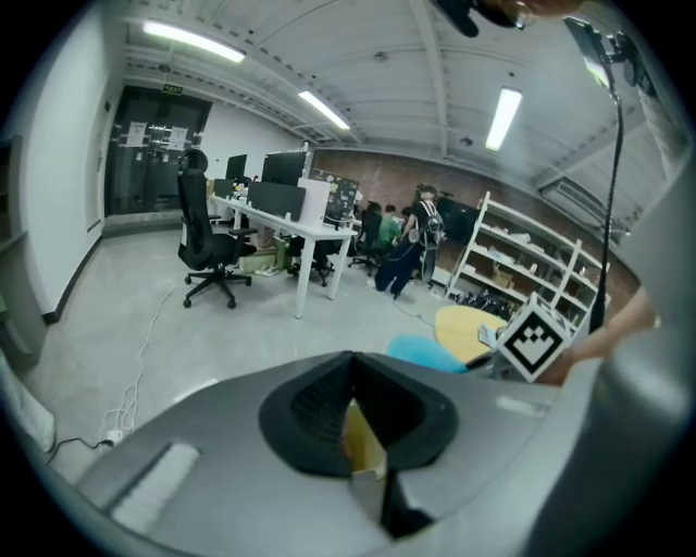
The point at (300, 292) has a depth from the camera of 4.1 ft.
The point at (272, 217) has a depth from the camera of 3.9 ft.
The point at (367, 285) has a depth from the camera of 7.7 ft.
